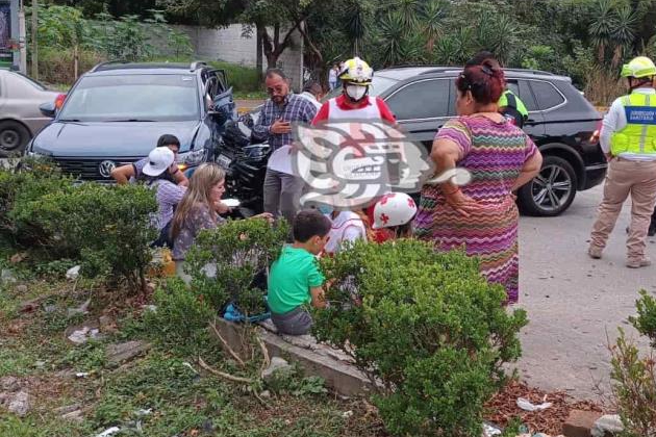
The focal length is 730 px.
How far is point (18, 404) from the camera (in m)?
3.73
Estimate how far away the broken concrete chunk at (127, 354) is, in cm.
428.5
